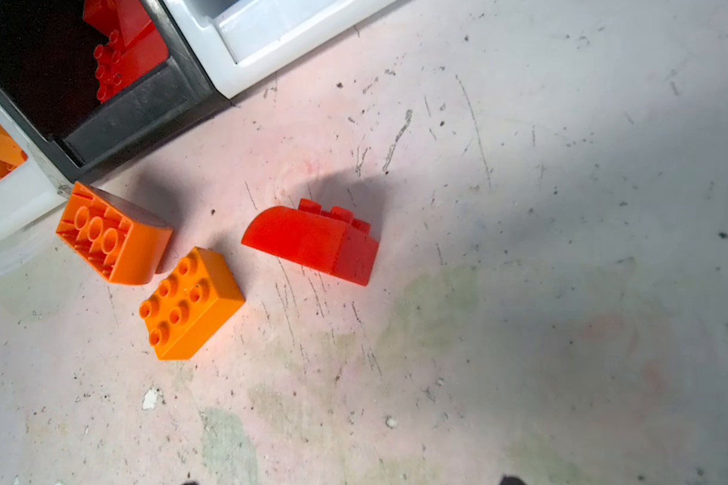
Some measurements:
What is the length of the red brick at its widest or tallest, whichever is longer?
Best guess, 5.3 cm.

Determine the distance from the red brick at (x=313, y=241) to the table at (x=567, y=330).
Somewhere around 9.5 cm.

